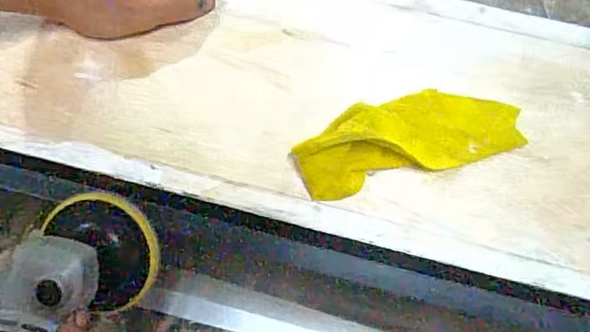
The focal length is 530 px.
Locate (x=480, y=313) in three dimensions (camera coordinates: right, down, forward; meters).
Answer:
(0.342, 0.272, 0.985)

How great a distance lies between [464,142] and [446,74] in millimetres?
57

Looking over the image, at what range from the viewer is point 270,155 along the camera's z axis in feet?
1.263

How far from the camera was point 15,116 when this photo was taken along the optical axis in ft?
1.297

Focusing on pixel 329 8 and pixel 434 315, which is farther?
pixel 434 315

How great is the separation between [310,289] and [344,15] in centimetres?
67.6

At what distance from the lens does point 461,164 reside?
382 millimetres

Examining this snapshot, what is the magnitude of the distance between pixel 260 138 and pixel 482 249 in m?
0.173

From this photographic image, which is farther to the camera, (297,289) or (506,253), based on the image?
(297,289)

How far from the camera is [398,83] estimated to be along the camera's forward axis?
0.402m

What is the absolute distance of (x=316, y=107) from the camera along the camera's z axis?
39.9cm

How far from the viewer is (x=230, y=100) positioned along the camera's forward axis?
0.403m

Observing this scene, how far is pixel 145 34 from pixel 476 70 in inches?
10.12

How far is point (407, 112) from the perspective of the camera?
0.389m

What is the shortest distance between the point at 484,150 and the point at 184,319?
0.738m

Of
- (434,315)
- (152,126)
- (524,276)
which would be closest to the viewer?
(524,276)

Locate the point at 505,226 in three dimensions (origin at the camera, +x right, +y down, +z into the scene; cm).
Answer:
(14.5, 4.2, 36.8)

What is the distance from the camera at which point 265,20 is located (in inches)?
16.67

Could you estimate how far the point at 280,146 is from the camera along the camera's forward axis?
1.271 ft

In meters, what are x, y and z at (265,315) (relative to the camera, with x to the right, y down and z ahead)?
(-0.055, 0.274, 0.983)

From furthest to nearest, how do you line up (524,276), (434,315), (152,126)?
1. (434,315)
2. (152,126)
3. (524,276)

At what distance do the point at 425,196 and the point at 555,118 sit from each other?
0.119 metres

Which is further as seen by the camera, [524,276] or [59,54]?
[59,54]
